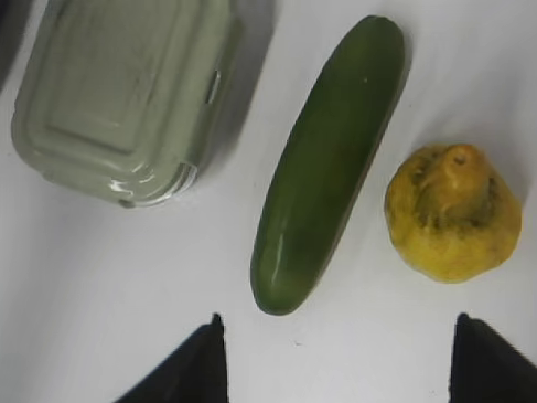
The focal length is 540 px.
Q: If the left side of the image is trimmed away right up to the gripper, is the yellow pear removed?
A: No
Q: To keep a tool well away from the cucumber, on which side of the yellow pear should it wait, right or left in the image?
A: Right
